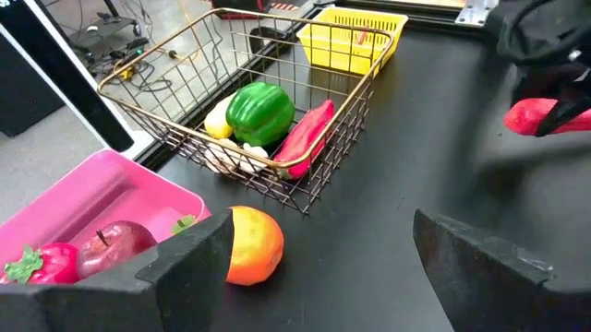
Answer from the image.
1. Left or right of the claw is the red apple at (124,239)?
Left.
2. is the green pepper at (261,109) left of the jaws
Yes.
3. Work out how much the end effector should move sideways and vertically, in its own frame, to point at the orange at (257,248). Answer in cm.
5 cm to the left, 10 cm down.
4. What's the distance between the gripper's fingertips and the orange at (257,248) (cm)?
16 cm.
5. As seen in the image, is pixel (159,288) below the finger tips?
Yes.
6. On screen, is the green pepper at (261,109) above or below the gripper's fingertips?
Above.
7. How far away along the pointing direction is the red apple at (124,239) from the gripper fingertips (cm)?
13 cm.
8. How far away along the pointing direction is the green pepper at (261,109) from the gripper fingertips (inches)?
11 in.
